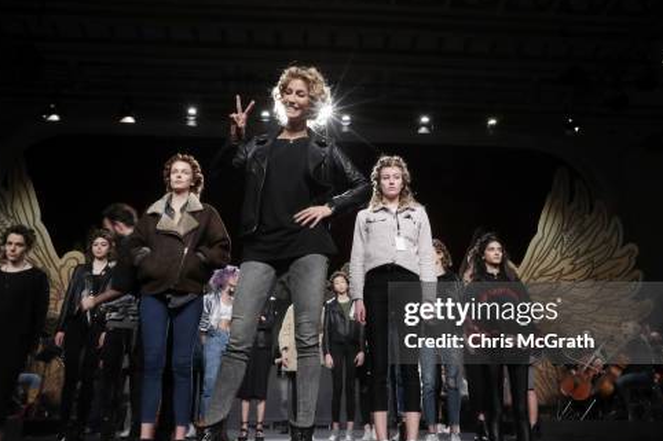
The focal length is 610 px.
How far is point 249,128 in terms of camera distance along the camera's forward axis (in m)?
12.7

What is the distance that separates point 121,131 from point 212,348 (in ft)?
26.3

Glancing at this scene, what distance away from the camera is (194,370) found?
5567 millimetres

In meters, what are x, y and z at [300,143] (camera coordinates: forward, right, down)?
(2.51, -0.13, -0.32)

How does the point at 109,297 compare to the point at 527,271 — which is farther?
the point at 527,271

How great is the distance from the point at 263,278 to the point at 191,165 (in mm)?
1314

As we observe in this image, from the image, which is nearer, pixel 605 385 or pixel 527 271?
pixel 605 385

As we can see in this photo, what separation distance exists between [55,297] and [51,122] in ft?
12.1

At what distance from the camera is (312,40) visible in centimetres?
1079

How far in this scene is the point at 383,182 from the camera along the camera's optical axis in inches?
140

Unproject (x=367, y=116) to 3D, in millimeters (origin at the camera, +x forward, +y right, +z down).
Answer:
(12580, 748, -2161)

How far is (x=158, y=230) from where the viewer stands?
3.18 m

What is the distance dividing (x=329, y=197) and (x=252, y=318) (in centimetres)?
57

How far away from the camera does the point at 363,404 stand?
6.33 metres

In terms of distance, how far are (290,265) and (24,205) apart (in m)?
10.3

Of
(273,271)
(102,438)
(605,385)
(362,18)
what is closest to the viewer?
(273,271)

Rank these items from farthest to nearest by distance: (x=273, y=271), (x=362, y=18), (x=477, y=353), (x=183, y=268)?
(x=362, y=18) → (x=477, y=353) → (x=183, y=268) → (x=273, y=271)

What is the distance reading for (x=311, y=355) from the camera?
7.51 feet

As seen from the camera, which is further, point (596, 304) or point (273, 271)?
point (596, 304)

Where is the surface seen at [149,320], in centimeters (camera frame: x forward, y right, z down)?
(307, -94, 52)

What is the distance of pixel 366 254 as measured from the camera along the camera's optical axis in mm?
3418

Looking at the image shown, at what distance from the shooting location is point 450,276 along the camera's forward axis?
532cm

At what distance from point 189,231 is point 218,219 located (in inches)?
6.7
